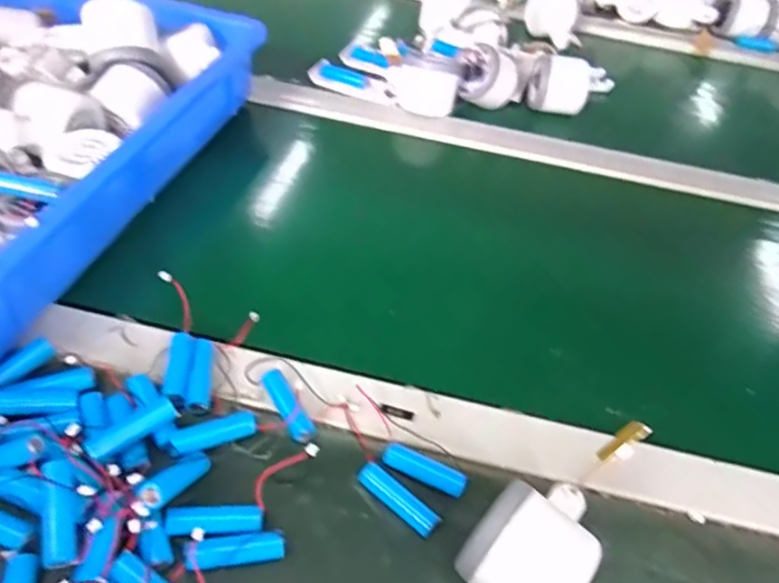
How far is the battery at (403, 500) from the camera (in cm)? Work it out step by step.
Opposite edges: (362, 468), (434, 529)
Actual size ≈ 5.5 cm
Size in the image = sqrt((434 - 362)^2 + (529 - 468)^2) = 94 px
Focal length ≈ 610 px
Distance from the camera = focal length * actual size / size in the image = 610 * 5.5 / 94 = 35.7 cm
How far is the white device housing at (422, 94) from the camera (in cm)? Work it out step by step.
Opposite edges: (393, 83), (456, 96)
Actual size ≈ 6.7 cm
Size in the image = sqrt((456 - 393)^2 + (96 - 83)^2) = 64 px
Distance from the camera = focal length * actual size / size in the image = 610 * 6.7 / 64 = 63.9 cm
